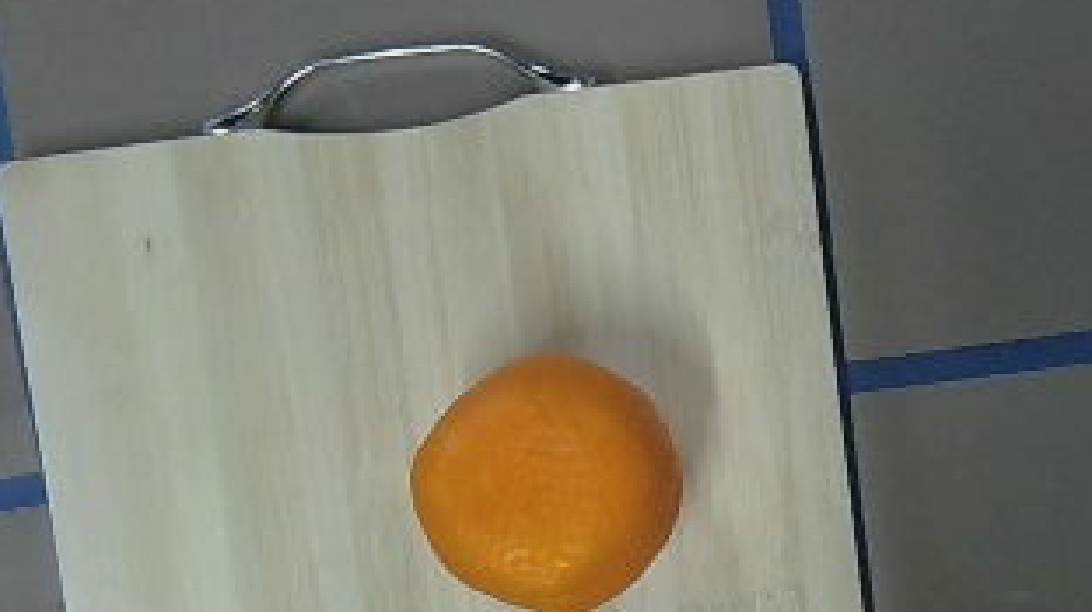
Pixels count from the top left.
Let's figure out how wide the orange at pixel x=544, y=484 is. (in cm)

6.9

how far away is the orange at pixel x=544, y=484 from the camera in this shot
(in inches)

16.9

